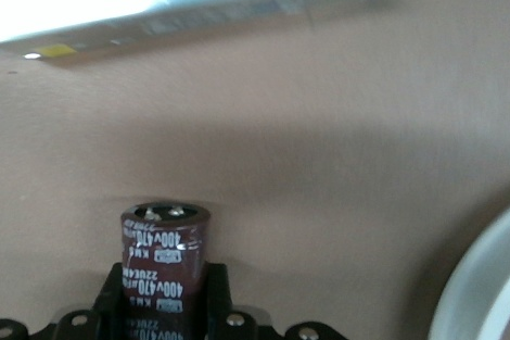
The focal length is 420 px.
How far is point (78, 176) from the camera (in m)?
0.163
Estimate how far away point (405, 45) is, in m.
0.160
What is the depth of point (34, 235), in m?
0.164
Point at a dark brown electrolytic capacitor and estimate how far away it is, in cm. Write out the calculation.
Pixel: (165, 234)
Endpoints: (127, 300), (196, 300)
Size in the image = 196 - 127 = 69 px
Actual size ~ 2.2 cm
Depth = focal length * actual size / size in the image = 420 * 2.2 / 69 = 13.4 cm
